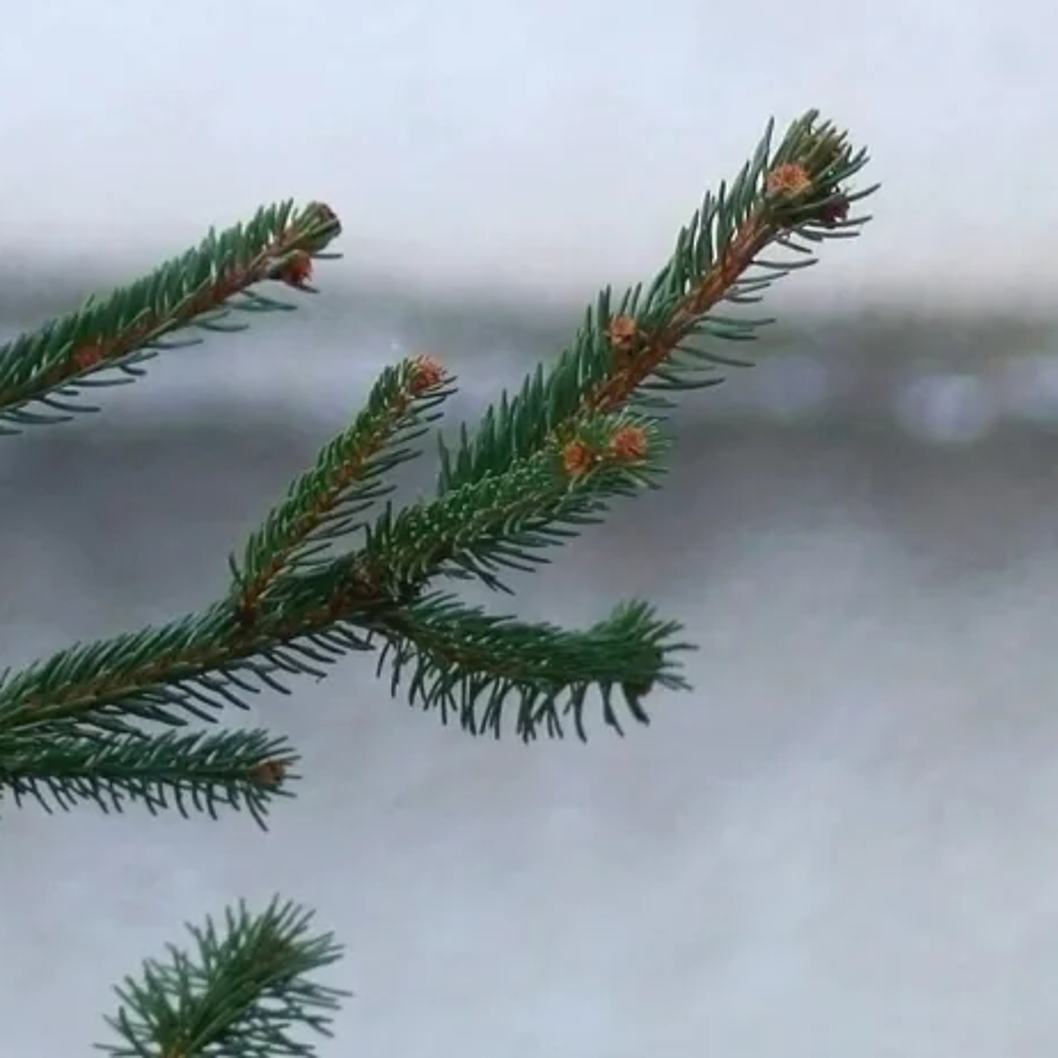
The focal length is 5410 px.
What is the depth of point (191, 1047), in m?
1.097
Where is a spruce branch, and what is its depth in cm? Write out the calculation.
Position in the image: (463, 509)
Endpoints: (5, 763), (859, 209)
Span in the image = sqrt((859 - 5)^2 + (763 - 209)^2) = 1018 px
Real span ≈ 20.3 cm
Depth = focal length * real span / span in the image = 5410 * 20.3 / 1018 = 107.9 cm
